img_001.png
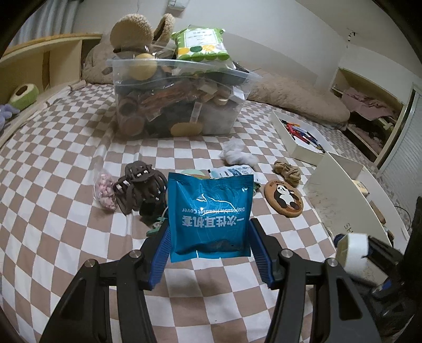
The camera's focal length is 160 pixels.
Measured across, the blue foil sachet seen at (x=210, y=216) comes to 0.06 m.
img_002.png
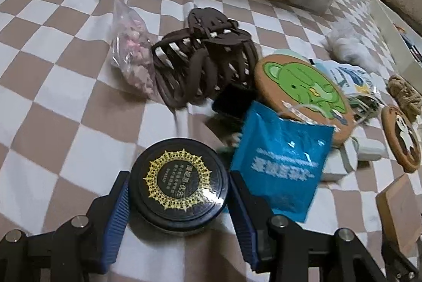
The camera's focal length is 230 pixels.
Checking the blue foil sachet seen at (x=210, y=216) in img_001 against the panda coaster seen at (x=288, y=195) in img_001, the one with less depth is the blue foil sachet.
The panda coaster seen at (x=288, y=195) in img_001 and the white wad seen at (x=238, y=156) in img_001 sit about 0.13 m from each other.
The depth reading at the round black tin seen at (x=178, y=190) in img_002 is 0.10 m.
